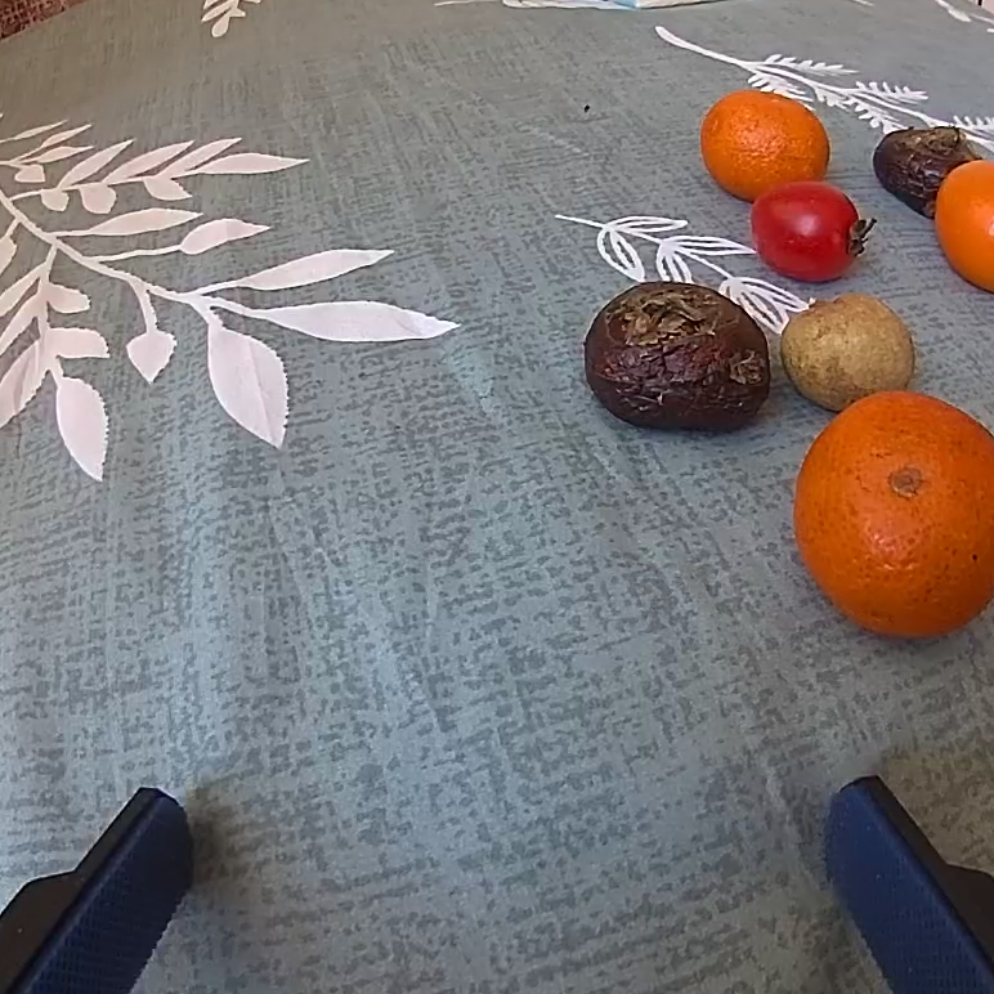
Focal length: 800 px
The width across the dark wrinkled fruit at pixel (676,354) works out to thirty-seven millimetres.
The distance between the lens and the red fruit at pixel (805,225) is one hundred seventy-five millimetres.
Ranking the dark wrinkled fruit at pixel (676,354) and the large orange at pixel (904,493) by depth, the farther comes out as the dark wrinkled fruit.
